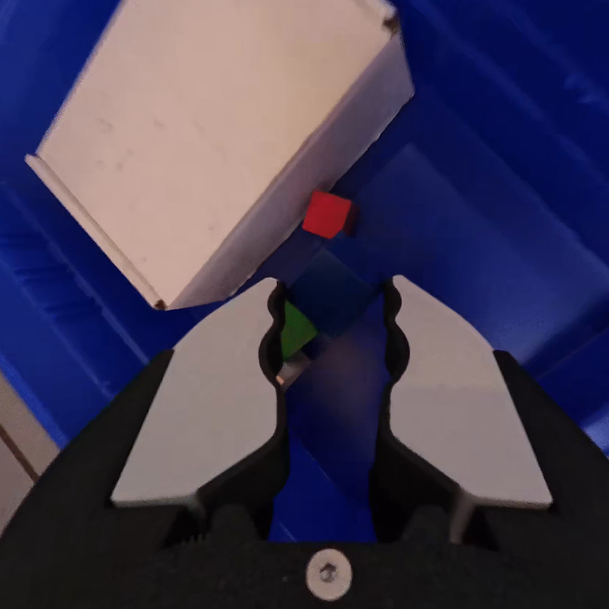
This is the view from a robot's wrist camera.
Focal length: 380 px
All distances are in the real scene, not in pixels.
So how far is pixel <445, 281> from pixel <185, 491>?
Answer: About 0.160 m
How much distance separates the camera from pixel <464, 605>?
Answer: About 0.044 m
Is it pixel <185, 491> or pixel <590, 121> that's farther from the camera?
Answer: Pixel <590, 121>
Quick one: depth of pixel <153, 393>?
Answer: About 0.084 m
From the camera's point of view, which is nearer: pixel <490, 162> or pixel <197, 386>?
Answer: Pixel <197, 386>
